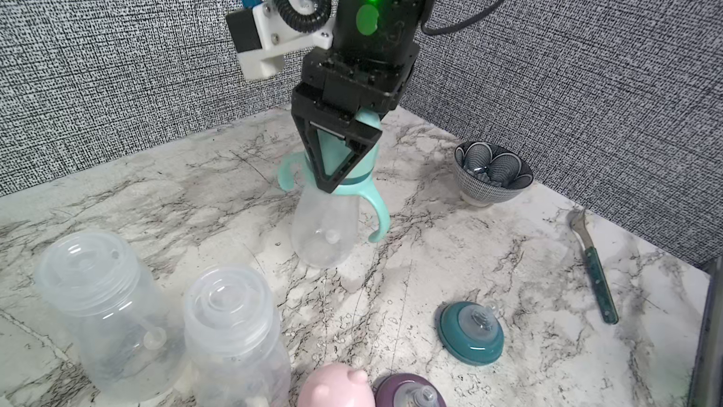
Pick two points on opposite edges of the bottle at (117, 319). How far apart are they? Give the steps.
Actual size ≈ 13.5 cm
Edges: (68, 235), (160, 393)
Apparent size = √((160 - 68)² + (393 - 235)²) = 183 px
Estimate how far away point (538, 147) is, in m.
0.58
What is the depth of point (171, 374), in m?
0.26
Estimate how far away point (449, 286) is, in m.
0.38
